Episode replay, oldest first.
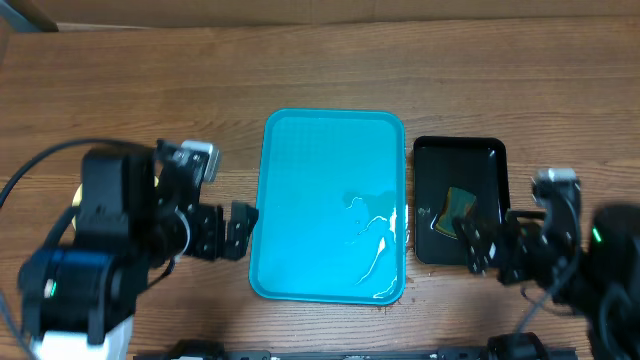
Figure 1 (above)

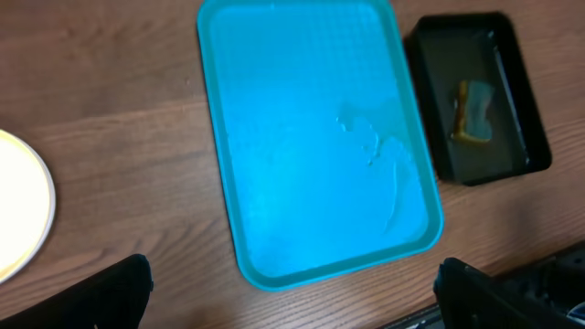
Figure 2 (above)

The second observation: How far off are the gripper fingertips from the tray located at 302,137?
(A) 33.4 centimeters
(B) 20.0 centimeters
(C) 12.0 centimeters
A
